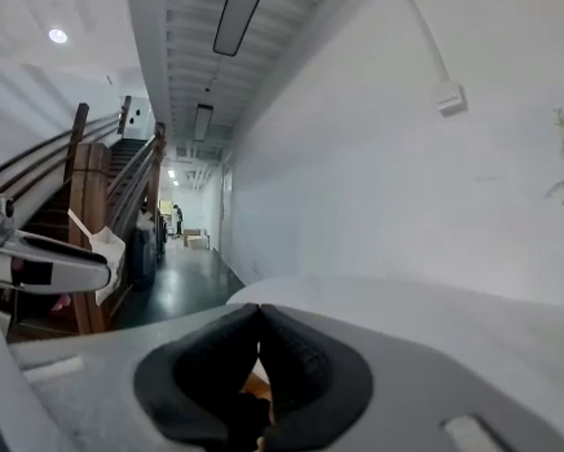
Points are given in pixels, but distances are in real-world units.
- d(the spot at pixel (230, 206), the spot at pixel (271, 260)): 1.8 metres.
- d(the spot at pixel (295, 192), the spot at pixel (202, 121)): 1.9 metres.
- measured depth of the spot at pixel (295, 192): 1.4 metres.
